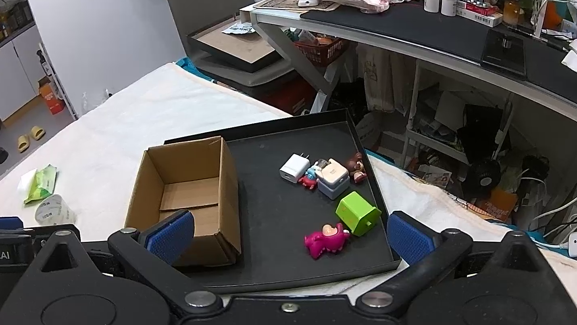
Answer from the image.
| the green block width, estimated (inches) | 2.4 |
| real distance the green block seen at (358, 213) to the white charger seen at (292, 169) (inches) | 6.1 |
| the green block or the white charger farther away | white charger |
